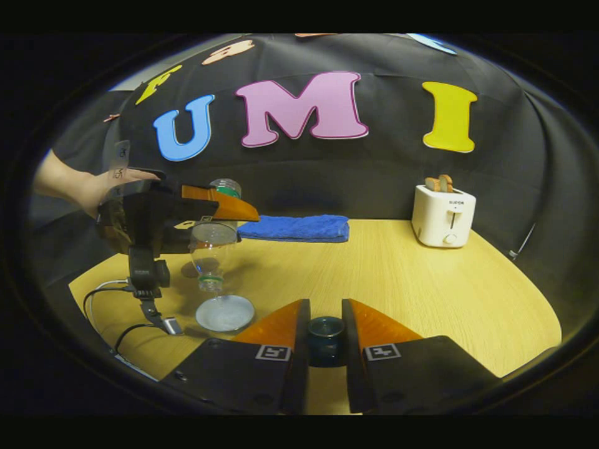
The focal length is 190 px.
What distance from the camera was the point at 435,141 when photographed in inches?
14.86

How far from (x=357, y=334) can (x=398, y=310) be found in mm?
196

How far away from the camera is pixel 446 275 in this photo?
0.887 feet

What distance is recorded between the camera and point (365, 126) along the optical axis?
421mm

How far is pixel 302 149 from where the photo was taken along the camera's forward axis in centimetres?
51.4

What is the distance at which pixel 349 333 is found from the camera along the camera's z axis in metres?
0.084

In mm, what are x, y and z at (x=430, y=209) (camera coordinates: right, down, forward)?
(298, -46, 357)

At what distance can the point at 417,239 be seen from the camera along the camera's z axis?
43.2 cm

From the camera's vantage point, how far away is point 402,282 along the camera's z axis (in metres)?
0.283

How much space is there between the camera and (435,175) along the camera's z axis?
443 millimetres

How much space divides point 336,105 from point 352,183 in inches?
11.03

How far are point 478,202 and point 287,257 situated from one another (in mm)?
682

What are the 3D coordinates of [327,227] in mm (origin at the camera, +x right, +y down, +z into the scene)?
(80, 9, 533)

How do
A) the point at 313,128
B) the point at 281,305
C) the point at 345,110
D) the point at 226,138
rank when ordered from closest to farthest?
1. the point at 281,305
2. the point at 345,110
3. the point at 313,128
4. the point at 226,138

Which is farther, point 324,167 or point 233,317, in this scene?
point 324,167

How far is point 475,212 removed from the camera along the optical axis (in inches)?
17.60

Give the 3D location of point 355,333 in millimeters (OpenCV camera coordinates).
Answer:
(29, 67, 83)

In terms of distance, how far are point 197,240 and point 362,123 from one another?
49.2 centimetres

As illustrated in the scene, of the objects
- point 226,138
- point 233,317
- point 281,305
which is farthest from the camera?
point 226,138

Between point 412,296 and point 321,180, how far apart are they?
44.8cm

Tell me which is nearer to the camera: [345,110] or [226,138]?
[345,110]

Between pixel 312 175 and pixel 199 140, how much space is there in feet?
1.509

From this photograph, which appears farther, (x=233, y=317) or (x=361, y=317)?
(x=233, y=317)
